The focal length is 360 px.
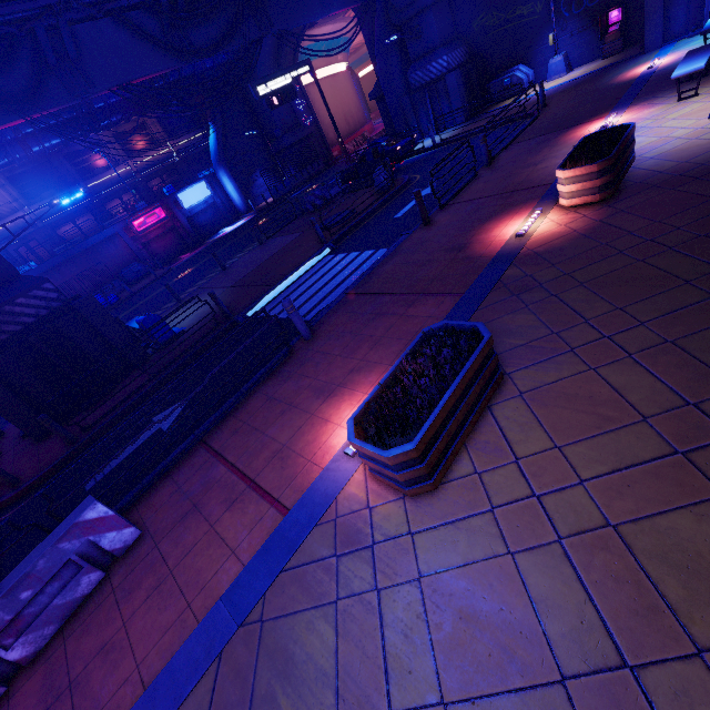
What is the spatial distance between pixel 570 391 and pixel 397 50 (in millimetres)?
27191

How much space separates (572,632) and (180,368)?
35.9ft

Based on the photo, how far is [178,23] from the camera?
49.2 feet

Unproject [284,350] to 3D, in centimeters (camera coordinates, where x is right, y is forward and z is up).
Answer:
(-168, 848, 12)

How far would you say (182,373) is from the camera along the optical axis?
261 inches

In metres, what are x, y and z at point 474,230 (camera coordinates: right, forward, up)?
(3.06, 9.10, 3.20)

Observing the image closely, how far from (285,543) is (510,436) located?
299 cm

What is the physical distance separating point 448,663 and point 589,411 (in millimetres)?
2866

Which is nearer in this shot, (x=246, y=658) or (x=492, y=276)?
(x=246, y=658)

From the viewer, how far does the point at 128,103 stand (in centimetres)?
2717

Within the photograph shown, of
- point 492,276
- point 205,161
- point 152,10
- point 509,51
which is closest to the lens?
point 492,276

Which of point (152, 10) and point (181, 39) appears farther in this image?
point (181, 39)

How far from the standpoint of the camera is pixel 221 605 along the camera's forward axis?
13.3ft

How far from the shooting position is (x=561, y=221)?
296 inches

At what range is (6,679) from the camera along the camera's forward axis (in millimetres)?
4531

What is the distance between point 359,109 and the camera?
47.4 metres

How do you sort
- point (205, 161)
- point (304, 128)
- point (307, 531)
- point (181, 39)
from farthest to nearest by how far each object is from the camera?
point (205, 161)
point (304, 128)
point (181, 39)
point (307, 531)

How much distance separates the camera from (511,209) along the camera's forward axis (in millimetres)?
9102

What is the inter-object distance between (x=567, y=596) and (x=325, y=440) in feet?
11.3

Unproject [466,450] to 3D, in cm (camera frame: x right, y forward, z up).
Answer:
(134, 425, -115)

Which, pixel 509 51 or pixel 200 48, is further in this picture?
pixel 509 51

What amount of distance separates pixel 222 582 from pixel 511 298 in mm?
6028

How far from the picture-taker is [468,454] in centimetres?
421
